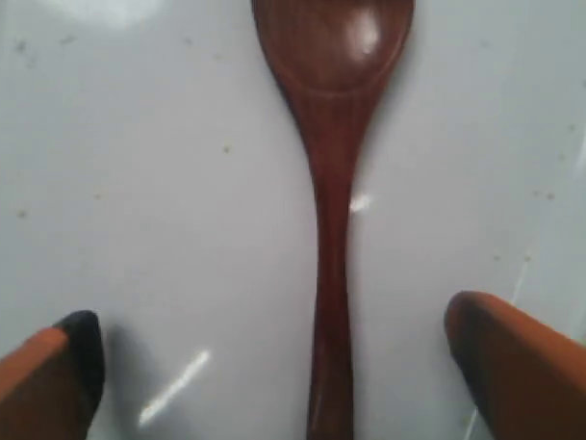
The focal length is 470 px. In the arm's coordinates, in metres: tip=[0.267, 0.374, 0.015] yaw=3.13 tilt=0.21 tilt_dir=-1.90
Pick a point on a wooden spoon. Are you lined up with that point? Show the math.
Wooden spoon: at (331, 240)
Spot straight below the gripper: (276, 315)
Offset right in the image ~ 0.014 m
Offset up in the image ~ 0.025 m
Image right, in the arm's axes = (cos(yaw), sin(yaw)) = (cos(3.13), sin(3.13)) = (-1.000, 0.012)
Image up, in the arm's axes = (-sin(yaw), cos(yaw)) = (-0.012, -1.000)
Move = offset right * image right + offset up * image up = 0.014 * (-1.000, 0.012) + 0.025 * (-0.012, -1.000) = (-0.014, -0.025) m
Goal = tip + move = (0.267, 0.374) + (-0.014, -0.025) = (0.253, 0.349) m
Distance to move = sqrt((-0.014)**2 + (-0.025)**2) = 0.029 m
Lined up (within 0.02 m)? 0.029 >= 0.02, so no
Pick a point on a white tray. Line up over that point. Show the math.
White tray: at (143, 193)
Spot straight below the gripper: (276, 315)
Offset right in the image ~ -0.037 m
Offset up in the image ~ 0.035 m
Image right, in the arm's axes = (cos(yaw), sin(yaw)) = (cos(3.13), sin(3.13)) = (-1.000, 0.012)
Image up, in the arm's axes = (-sin(yaw), cos(yaw)) = (-0.012, -1.000)
Move = offset right * image right + offset up * image up = -0.037 * (-1.000, 0.012) + 0.035 * (-0.012, -1.000) = (0.037, -0.035) m
Goal = tip + move = (0.267, 0.374) + (0.037, -0.035) = (0.304, 0.339) m
Distance to move = sqrt(0.037**2 + (-0.035)**2) = 0.051 m
Lined up before moving (within 0.02 m)? 0.051 >= 0.02, so no
